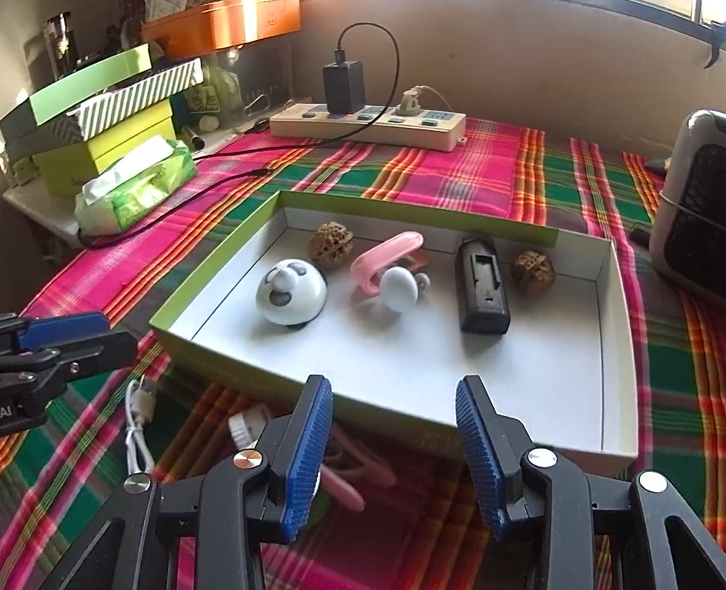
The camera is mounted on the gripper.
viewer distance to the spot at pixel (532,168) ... 36.0 centimeters
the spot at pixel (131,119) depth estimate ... 39.2 centimeters
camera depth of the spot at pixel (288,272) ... 22.3 centimeters
